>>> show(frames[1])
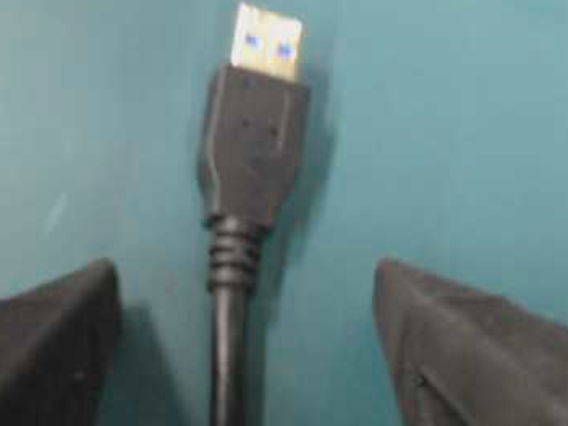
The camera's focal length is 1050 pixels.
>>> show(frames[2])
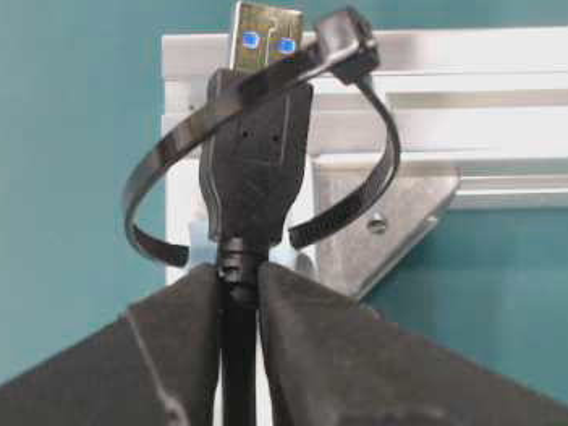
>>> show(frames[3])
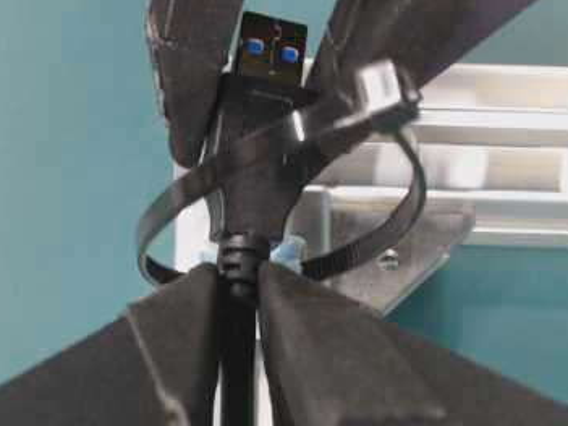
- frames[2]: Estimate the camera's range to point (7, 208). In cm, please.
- 22.6 centimetres.
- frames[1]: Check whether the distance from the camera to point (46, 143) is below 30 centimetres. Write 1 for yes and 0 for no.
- 1
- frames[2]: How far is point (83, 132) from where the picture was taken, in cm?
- It's roughly 23.3 centimetres from the lens.
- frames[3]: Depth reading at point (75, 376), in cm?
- It's roughly 9.3 centimetres from the lens.
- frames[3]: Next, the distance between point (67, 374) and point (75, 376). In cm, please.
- I get 0.1 centimetres.
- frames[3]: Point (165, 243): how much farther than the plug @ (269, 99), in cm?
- Roughly 5.8 centimetres farther from the camera.
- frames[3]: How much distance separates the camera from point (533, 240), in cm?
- It's 22.2 centimetres away.
